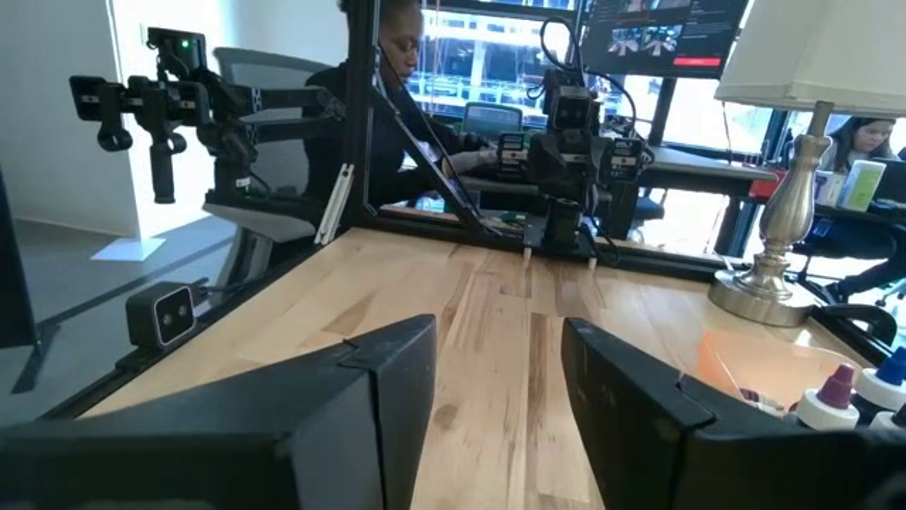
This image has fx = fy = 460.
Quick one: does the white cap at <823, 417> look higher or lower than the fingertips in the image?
lower
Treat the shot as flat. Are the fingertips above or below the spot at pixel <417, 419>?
above
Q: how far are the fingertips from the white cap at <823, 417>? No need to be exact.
11 in
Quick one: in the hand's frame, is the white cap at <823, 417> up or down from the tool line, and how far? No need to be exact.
down: 5 in
